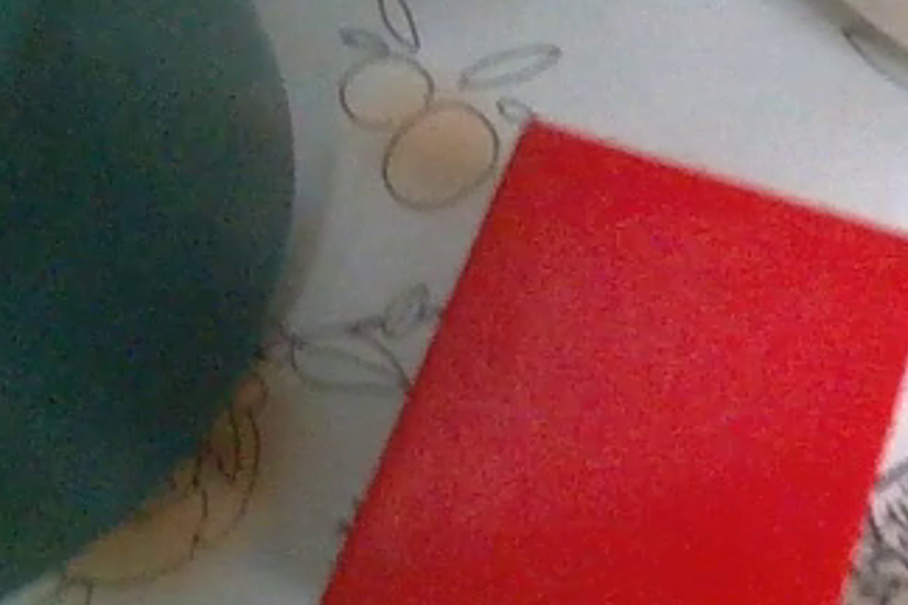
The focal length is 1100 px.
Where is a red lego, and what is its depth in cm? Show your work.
Location: (634, 474)
Opposite edges: (400, 411), (853, 551)
Size in the image = sqrt((853 - 400)^2 + (551 - 411)^2) = 474 px
Physical size ≈ 3.1 cm
Distance from the camera = focal length * physical size / size in the image = 1100 * 3.1 / 474 = 7.2 cm
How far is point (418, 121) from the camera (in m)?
0.116
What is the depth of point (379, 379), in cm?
10.7
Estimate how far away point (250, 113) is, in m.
0.086
